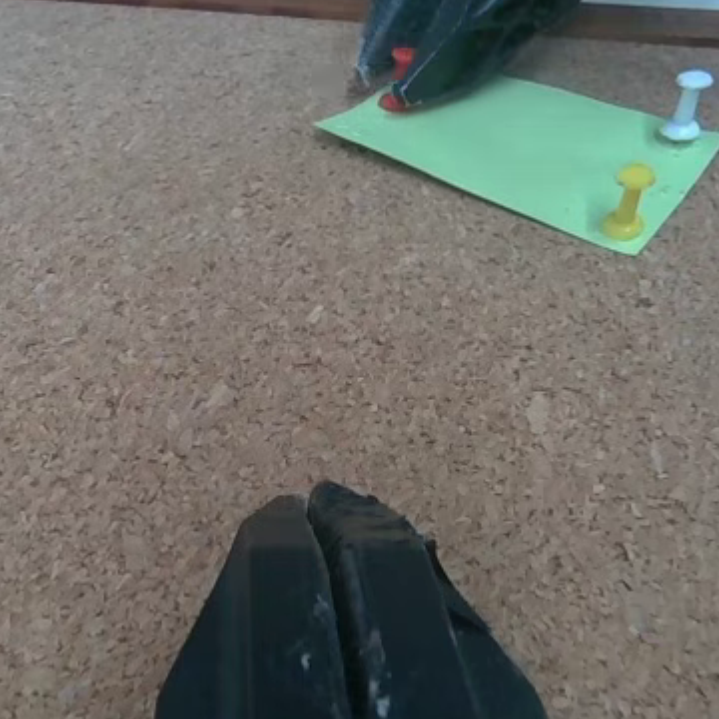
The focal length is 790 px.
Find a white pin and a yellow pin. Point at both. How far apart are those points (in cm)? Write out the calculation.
White pin: pixel (680, 128), depth ≈ 16.6 cm
Yellow pin: pixel (622, 226), depth ≈ 14.9 cm
Gap in the image plane ≈ 3.3 cm
Depth gap = 16.6 - 14.9 = 1.7 cm
Total distance = √(gap in the image plane² + depth gap²) = √(3.3² + 1.7²) = 3.7 cm
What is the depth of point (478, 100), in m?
0.185
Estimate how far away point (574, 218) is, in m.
0.152
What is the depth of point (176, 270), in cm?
15.0
